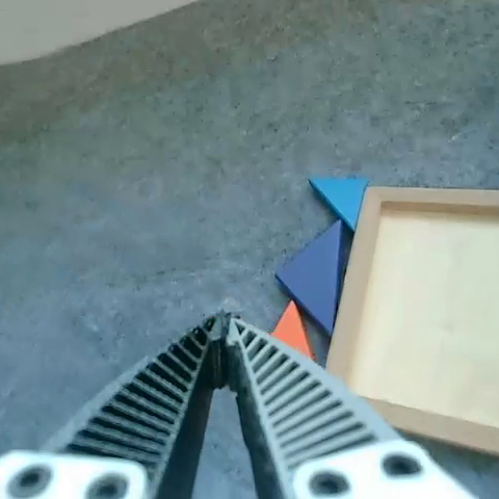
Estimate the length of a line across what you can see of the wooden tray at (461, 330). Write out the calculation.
Actual span ≈ 12.4 cm
Edge pixels: (456, 443), (464, 190)
Span in pixels = √((464 - 456)² + (443 - 190)²) = 253 px
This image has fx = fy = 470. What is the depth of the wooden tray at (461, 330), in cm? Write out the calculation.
Distance from the camera = focal length · actual span / span in pixels = 470 · 12.4 / 253 = 23.0 cm
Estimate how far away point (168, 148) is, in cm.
35.3
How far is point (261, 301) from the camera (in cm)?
25.8
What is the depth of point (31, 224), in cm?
36.7
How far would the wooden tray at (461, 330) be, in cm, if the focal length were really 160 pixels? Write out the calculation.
Distance from the camera = focal length · actual span / span in pixels = 160 · 12.4 / 253 = 7.8 cm
